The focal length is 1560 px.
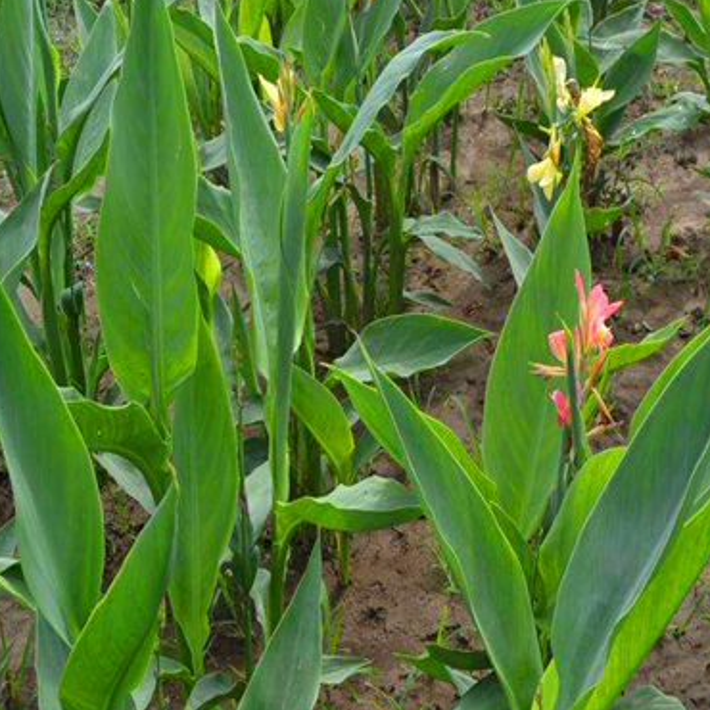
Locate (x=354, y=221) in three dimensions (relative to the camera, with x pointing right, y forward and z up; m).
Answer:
(0.00, 2.62, 0.22)

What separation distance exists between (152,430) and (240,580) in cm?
24

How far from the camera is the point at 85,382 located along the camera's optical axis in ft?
6.38

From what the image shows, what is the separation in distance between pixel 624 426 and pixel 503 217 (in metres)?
0.58

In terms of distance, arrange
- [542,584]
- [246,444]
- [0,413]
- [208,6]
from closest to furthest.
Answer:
[0,413], [542,584], [246,444], [208,6]

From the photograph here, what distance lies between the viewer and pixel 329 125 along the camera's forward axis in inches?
92.7

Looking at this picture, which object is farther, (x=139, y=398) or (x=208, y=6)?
(x=208, y=6)

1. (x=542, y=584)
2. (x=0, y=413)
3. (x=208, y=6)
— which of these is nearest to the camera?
(x=0, y=413)

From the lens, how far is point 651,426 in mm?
1043

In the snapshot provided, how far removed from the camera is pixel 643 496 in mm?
1054

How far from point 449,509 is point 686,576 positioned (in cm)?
18

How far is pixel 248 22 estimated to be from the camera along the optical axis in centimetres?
222

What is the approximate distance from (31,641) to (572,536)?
31.0 inches

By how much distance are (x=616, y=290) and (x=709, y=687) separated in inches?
29.7

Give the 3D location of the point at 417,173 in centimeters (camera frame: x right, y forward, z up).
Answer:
(10, 250, 29)

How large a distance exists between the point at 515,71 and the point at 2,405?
6.60ft

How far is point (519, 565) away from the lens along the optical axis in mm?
1134

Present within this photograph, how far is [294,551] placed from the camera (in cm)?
193

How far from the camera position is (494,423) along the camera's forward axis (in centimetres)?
143

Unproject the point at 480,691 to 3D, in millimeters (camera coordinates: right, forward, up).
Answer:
(111, 1364, -298)

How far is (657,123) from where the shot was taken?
7.45ft

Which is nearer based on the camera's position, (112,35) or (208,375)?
(208,375)
